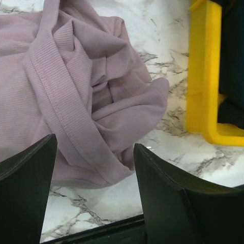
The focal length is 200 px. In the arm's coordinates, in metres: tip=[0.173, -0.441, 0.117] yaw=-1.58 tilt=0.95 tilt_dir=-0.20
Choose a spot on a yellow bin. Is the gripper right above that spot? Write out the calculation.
Yellow bin: pixel (202, 76)
Spot straight below the gripper: (86, 147)
Offset right in the image: about 0.151 m
Offset up in the image: about 0.082 m
Image right, in the arm's axes = (cos(yaw), sin(yaw)) = (cos(-1.58), sin(-1.58)) = (-0.009, -1.000)
Image up, in the arm's axes = (-sin(yaw), cos(yaw)) = (1.000, -0.009)
Move = offset right * image right + offset up * image up = 0.151 * (-0.009, -1.000) + 0.082 * (1.000, -0.009) = (0.081, -0.152) m
Goal = tip + move = (0.173, -0.441) + (0.081, -0.152) = (0.254, -0.593) m
Distance to move = sqrt(0.081^2 + (-0.152)^2) = 0.172 m
Lined up (within 0.02 m)? 0.172 >= 0.02, so no
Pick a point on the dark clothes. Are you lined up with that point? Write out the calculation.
Dark clothes: pixel (242, 61)
Spot straight below the gripper: (86, 147)
Offset right in the image: about 0.194 m
Offset up in the image: about 0.099 m
Image right, in the arm's axes = (cos(yaw), sin(yaw)) = (cos(-1.58), sin(-1.58)) = (-0.009, -1.000)
Image up, in the arm's axes = (-sin(yaw), cos(yaw)) = (1.000, -0.009)
Move = offset right * image right + offset up * image up = 0.194 * (-0.009, -1.000) + 0.099 * (1.000, -0.009) = (0.097, -0.195) m
Goal = tip + move = (0.173, -0.441) + (0.097, -0.195) = (0.270, -0.636) m
Distance to move = sqrt(0.097^2 + (-0.195)^2) = 0.218 m
Lined up (within 0.02 m)? 0.218 >= 0.02, so no
